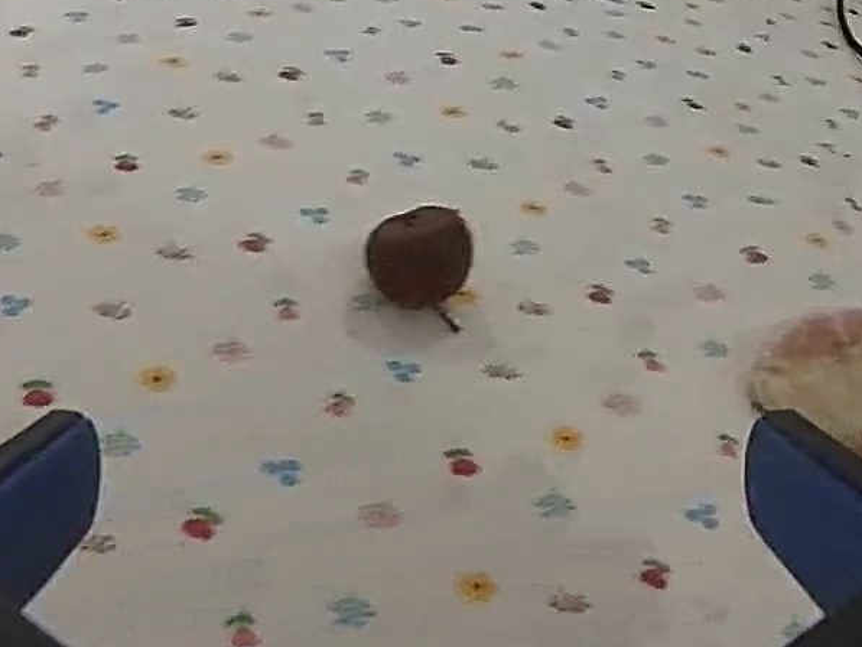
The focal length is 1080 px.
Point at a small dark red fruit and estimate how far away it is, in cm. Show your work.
Location: (419, 254)
Opposite edges: (400, 310), (434, 205)
Size in the image = sqrt((434 - 400)**2 + (310 - 205)**2) = 110 px
Actual size ~ 2.5 cm
Depth = focal length * actual size / size in the image = 1080 * 2.5 / 110 = 24.5 cm
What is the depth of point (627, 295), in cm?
27.4
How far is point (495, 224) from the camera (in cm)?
28.8
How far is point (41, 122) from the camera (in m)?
0.284
